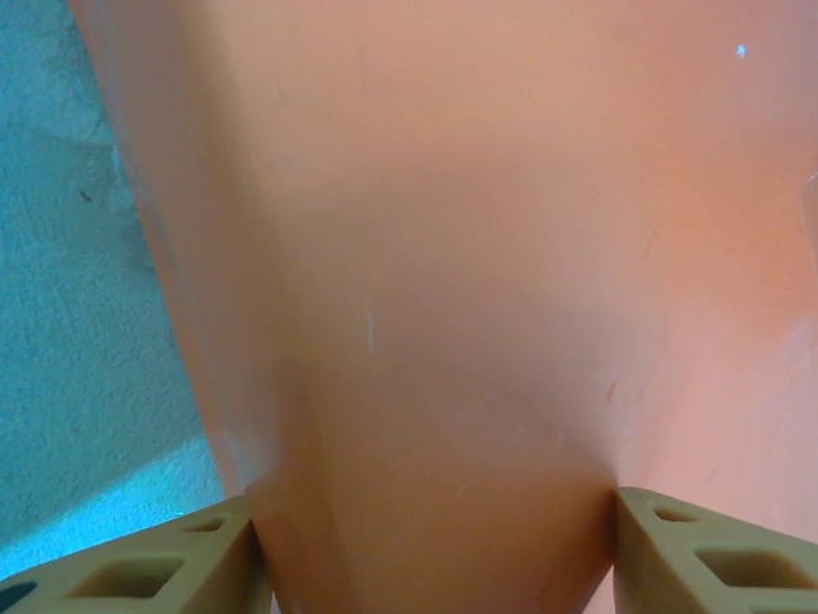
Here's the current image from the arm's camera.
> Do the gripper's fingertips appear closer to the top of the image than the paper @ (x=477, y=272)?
no
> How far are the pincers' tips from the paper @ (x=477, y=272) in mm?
50
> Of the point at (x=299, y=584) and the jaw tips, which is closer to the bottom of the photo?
the point at (x=299, y=584)
